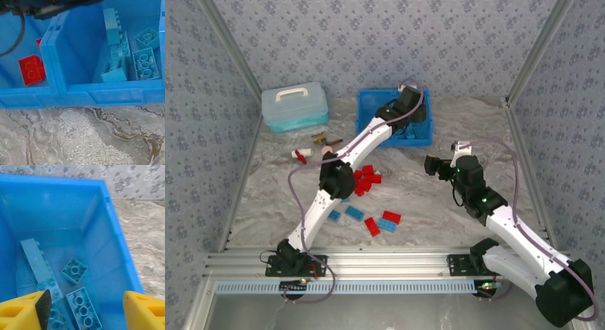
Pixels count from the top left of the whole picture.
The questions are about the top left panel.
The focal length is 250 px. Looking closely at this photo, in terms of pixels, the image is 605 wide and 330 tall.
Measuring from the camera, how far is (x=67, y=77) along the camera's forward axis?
1.113 ft

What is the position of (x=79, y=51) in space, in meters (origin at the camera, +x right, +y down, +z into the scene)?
(-0.003, -0.047, 0.376)

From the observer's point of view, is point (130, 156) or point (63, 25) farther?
point (63, 25)

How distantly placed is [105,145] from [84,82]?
10.2 cm

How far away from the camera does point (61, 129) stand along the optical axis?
1.226 ft

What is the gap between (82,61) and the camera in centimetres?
38.2

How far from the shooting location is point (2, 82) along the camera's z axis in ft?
1.48

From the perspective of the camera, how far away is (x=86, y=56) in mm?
397

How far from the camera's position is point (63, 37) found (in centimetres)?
33.8

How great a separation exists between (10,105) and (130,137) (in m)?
0.19

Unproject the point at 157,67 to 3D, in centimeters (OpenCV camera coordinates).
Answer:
(11.7, -2.3, 37.3)

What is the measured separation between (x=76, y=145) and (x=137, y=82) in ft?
0.40

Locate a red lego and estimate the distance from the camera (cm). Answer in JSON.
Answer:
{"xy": [31, 70], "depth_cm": 45.4}

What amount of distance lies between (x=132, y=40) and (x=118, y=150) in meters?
0.20

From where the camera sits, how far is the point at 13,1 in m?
0.21

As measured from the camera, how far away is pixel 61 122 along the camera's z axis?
1.253 feet

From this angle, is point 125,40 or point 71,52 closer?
point 71,52
